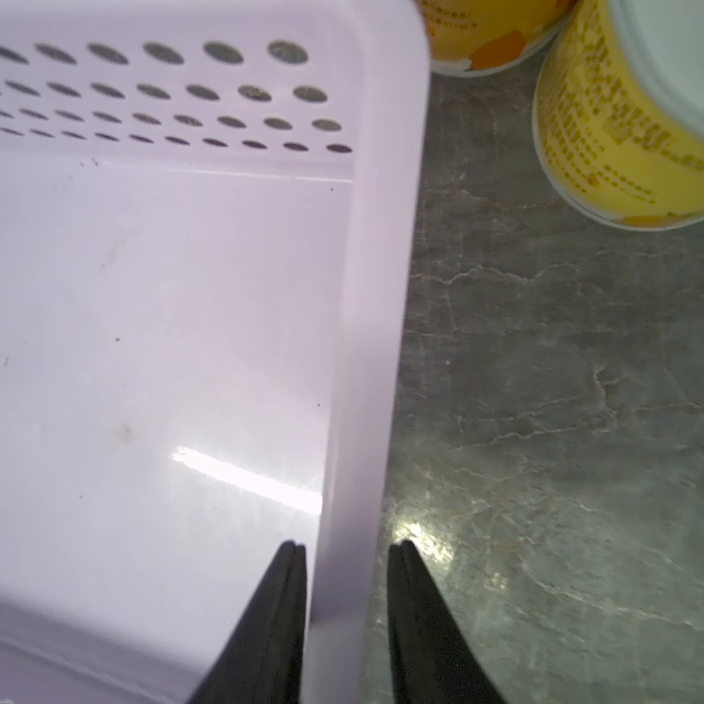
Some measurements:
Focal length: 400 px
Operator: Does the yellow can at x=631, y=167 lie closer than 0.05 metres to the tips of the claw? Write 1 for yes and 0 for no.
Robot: 0
